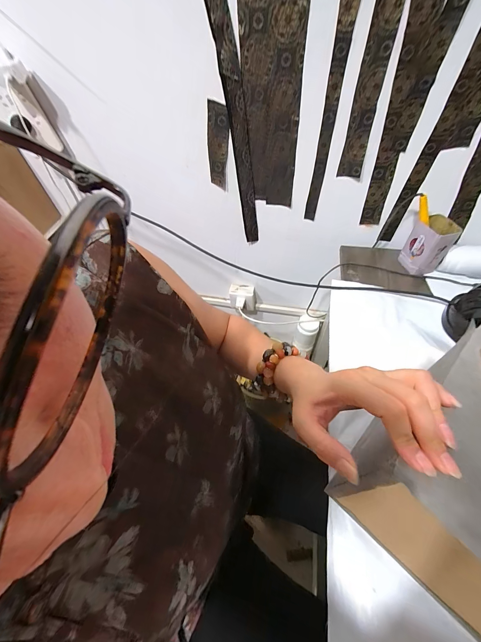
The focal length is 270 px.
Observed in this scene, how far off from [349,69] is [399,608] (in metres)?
0.793

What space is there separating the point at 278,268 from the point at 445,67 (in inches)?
20.27

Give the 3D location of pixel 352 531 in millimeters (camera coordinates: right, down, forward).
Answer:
(157, 295, 376)

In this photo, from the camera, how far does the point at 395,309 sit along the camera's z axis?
0.601 meters

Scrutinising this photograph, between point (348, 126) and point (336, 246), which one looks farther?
point (336, 246)

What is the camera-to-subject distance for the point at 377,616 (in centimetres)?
32.8

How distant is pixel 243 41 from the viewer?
46.5 centimetres

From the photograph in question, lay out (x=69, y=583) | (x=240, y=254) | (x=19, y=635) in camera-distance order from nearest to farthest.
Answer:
(x=19, y=635) < (x=69, y=583) < (x=240, y=254)

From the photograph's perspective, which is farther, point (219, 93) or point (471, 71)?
point (219, 93)

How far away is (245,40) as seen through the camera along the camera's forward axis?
0.463 m

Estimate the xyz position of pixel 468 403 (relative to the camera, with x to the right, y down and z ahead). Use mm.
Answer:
(181, 66, 214)

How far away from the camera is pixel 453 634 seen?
1.035 feet

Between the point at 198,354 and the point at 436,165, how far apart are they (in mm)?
623

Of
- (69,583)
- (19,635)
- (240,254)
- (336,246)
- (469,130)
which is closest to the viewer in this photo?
(19,635)

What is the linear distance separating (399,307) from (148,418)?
0.582 meters

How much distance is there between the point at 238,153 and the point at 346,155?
0.770 ft

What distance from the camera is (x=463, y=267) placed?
62.1 cm

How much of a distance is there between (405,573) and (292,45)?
81.5cm

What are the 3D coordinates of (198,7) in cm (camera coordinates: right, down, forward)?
(-7.0, -52.3, 44.8)

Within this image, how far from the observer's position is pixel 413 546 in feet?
1.110

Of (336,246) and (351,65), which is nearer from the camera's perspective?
(351,65)

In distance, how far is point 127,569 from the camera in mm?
182

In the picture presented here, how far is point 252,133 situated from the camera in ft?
1.876
